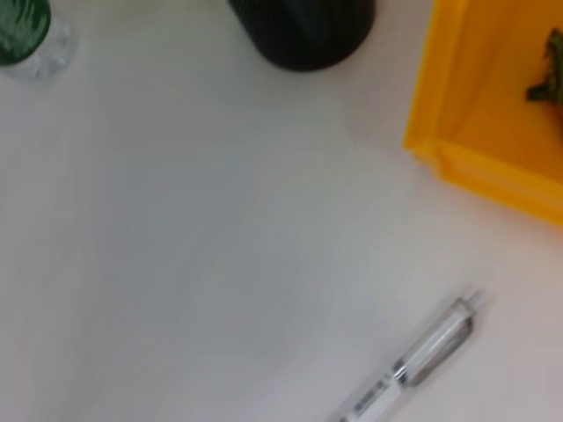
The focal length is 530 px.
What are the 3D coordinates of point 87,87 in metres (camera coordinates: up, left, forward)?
(0.083, 0.133, 0.356)

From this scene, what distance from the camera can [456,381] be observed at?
0.857 feet

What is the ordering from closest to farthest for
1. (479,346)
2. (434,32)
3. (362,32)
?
(434,32) < (479,346) < (362,32)

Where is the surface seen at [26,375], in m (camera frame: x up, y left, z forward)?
(-0.098, 0.155, 0.320)

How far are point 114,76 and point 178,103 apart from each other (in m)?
0.052

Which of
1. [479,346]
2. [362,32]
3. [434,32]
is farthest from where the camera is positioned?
[362,32]

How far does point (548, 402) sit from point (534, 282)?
55 millimetres

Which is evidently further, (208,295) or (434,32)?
(208,295)

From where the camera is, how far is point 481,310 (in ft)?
0.870

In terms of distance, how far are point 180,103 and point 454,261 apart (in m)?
0.190

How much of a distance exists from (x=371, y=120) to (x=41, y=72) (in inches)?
8.71

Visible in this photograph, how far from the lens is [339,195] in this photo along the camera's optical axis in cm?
29.7

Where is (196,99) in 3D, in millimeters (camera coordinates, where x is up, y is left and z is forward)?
(70, 57, 334)

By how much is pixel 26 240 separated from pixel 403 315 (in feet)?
0.777

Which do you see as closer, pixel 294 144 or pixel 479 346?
pixel 479 346

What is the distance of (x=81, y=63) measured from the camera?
362 mm

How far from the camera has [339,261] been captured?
288mm

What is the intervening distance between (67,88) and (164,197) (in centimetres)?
11.0

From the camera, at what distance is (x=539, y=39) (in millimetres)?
285

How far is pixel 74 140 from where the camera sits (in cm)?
34.9

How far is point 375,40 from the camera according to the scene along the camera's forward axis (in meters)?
0.313

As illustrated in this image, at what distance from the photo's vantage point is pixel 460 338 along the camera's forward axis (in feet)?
0.861
